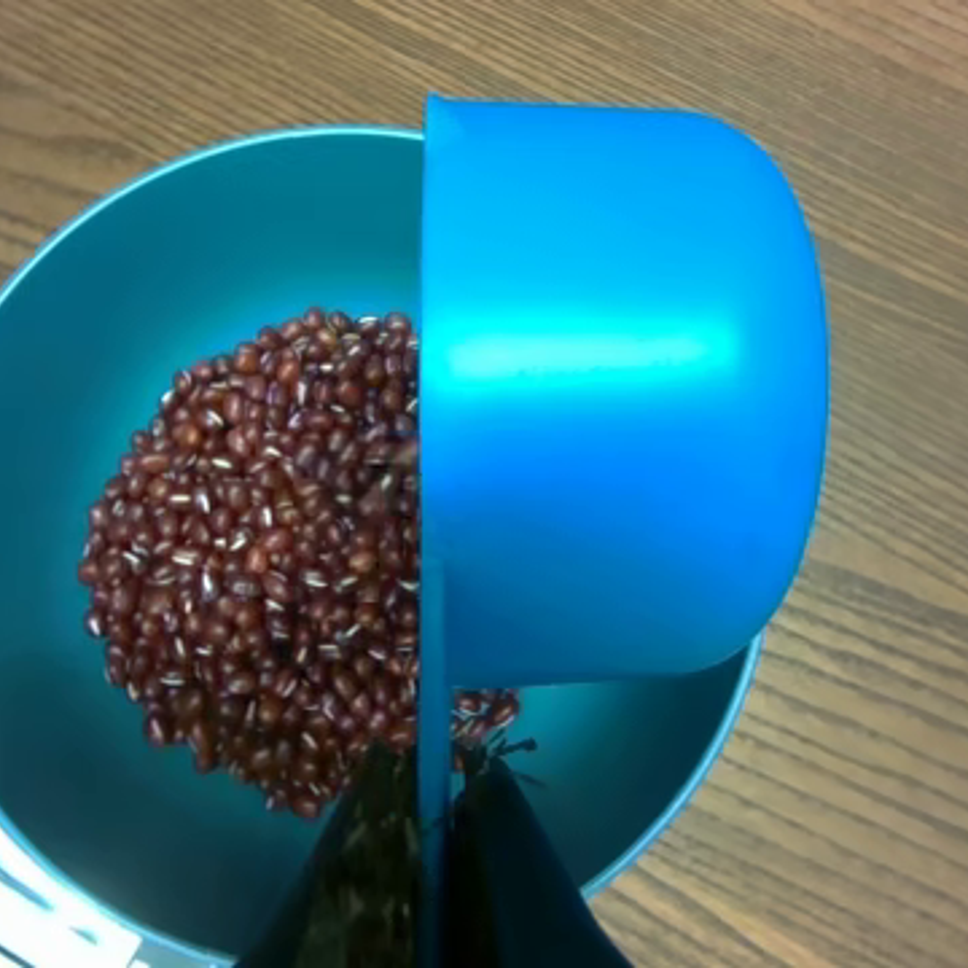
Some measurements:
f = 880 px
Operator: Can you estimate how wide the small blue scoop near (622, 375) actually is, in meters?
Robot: Around 0.046 meters.
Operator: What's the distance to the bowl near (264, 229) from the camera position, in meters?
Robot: Around 0.204 meters.
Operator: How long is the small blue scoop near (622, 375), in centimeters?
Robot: Around 7.0 centimeters.
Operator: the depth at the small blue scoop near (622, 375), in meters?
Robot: Around 0.093 meters.
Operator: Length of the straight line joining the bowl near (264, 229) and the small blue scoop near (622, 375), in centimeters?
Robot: Around 13.6 centimeters.
